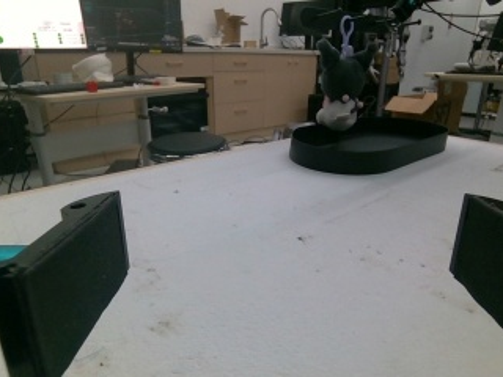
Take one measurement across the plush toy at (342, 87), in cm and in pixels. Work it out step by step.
Physical size ≈ 11.8 cm
Endpoints: (338, 130), (346, 53)
Apparent size = √((346 - 338)² + (130 - 53)²) = 77 px
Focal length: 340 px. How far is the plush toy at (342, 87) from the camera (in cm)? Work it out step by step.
Depth = focal length · physical size / apparent size = 340 · 11.8 / 77 = 52.1 cm
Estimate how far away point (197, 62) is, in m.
2.649
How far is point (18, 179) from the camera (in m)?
2.191
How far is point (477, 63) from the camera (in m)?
2.127
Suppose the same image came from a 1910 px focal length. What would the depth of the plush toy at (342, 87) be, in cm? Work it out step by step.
Depth = focal length · physical size / apparent size = 1910 · 11.8 / 77 = 292.7 cm
